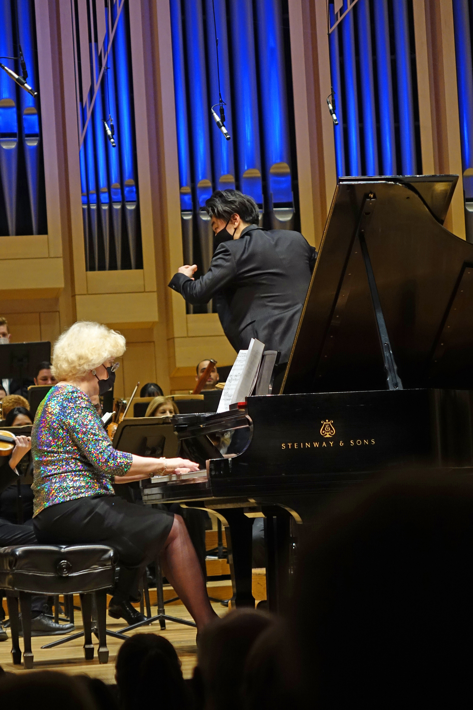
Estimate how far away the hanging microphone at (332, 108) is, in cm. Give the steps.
Opposite edges: (331, 86), (337, 125)
Actual span across the line of sight ≈ 25.2 cm
Span in the image = √((337 − 331)² + (125 − 86)²) = 39 px
Focal length ≈ 2820 px
Depth = focal length × actual span ÷ span in the image = 2820 × 25.2 ÷ 39 = 1822.2 cm
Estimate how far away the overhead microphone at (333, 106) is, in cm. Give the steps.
Opposite edges: (331, 87), (337, 125)
Actual span across the line of sight ≈ 24.5 cm
Span in the image = √((337 − 331)² + (125 − 87)²) = 38 px
Depth = focal length × actual span ÷ span in the image = 2820 × 24.5 ÷ 38 = 1818.2 cm
